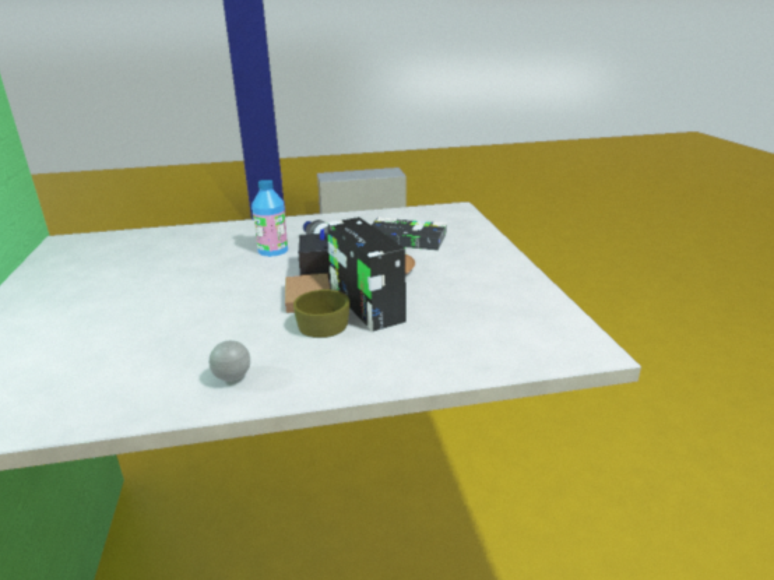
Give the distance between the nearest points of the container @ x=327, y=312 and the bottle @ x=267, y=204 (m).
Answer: 0.28
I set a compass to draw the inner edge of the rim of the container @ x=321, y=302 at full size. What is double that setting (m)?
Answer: 0.09
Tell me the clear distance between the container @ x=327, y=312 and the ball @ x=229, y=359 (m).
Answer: 0.11
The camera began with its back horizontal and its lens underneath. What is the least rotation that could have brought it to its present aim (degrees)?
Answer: 63
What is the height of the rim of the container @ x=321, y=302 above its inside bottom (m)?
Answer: 0.04
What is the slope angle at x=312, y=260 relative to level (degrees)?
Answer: 90
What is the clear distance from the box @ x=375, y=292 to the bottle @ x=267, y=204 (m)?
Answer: 0.22
